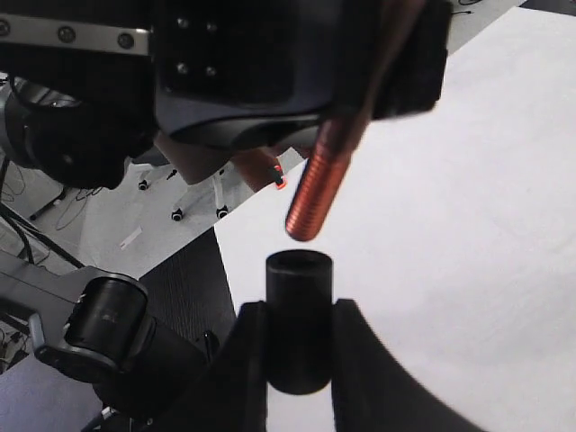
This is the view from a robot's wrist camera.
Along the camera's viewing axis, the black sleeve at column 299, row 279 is 10.5 centimetres out.
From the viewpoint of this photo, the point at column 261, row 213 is 69.4 centimetres away.
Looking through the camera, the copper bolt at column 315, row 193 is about 10.8 centimetres away.
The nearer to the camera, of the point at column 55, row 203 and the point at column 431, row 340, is the point at column 431, row 340.
